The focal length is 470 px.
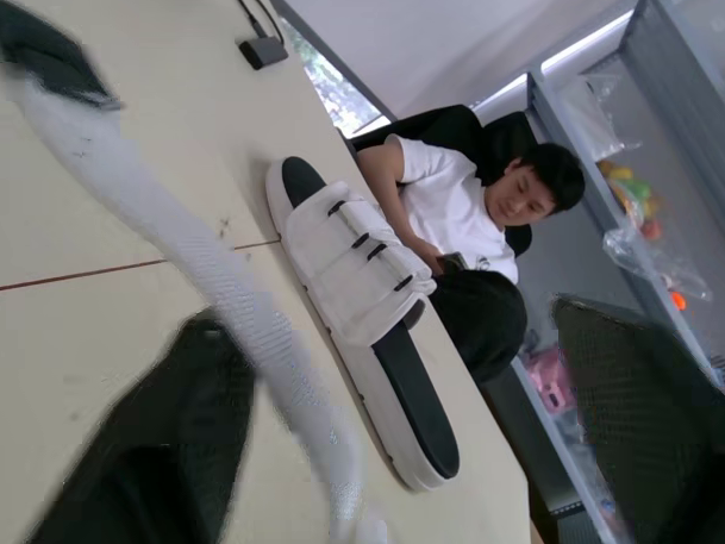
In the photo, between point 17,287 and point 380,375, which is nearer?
point 17,287

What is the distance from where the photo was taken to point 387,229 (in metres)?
0.32

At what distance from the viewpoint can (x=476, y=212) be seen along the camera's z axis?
1182 mm

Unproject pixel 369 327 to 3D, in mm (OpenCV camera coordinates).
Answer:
(4, 36, 302)

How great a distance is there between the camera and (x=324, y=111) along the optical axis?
58.1cm

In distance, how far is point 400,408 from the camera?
30.3cm

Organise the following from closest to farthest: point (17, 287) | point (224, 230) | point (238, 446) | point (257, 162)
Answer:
point (238, 446) → point (17, 287) → point (224, 230) → point (257, 162)

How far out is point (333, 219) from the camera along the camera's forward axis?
0.990 ft

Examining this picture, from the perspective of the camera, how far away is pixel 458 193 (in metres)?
1.16

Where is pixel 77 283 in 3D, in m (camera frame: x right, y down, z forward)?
(-0.103, 0.004, 0.168)

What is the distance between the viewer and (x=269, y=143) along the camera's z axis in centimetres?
37.7

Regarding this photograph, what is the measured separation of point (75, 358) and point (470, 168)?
1.16 meters

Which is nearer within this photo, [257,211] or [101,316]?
[101,316]

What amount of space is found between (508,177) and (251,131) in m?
0.93

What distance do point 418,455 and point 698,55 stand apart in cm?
142.3

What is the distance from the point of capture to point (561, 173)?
42.65 inches

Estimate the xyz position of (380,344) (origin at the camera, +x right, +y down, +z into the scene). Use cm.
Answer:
(1.2, 4.9, 31.5)

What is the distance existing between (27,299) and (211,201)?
4.98 inches

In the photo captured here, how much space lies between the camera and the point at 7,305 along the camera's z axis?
5.67 inches

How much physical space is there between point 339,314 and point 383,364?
44 mm

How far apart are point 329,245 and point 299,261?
0.073ft

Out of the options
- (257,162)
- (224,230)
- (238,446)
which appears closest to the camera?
(238,446)

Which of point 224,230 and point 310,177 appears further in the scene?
point 310,177
